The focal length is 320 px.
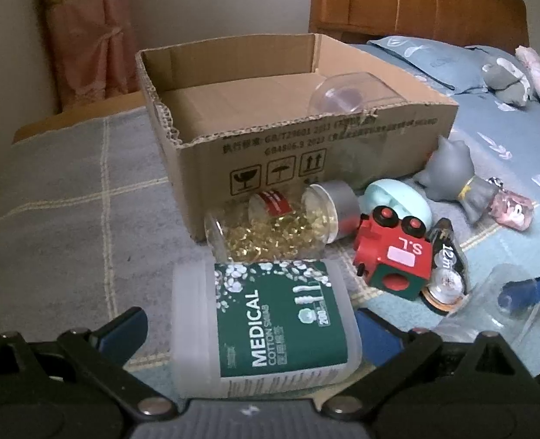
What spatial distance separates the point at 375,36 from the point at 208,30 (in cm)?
64.9

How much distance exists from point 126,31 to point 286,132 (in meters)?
0.828

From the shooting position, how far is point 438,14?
1.113 meters

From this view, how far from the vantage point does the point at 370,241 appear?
0.195 m

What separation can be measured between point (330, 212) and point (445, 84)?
3.149 feet

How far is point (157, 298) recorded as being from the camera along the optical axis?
0.180m

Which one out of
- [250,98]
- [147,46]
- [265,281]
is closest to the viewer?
[265,281]

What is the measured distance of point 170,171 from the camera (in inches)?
8.14

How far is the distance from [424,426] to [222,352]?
82mm

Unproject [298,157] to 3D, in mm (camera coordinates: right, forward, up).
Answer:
(18, 199, 39)

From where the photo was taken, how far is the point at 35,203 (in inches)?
8.84

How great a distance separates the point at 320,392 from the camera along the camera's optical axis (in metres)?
0.134

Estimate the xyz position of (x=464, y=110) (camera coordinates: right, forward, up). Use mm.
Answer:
(547, 748, 307)

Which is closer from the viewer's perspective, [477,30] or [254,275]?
[254,275]

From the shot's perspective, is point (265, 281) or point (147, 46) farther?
point (147, 46)

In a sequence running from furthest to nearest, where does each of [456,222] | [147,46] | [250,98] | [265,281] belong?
[147,46], [250,98], [456,222], [265,281]

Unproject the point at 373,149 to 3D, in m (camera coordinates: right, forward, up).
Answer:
(0.077, 0.229, 0.052)

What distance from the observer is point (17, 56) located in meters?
0.424

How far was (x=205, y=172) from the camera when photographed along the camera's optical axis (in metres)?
0.174

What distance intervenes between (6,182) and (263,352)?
0.303m

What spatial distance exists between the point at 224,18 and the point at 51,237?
1.136 metres

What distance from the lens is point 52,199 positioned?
0.754 feet
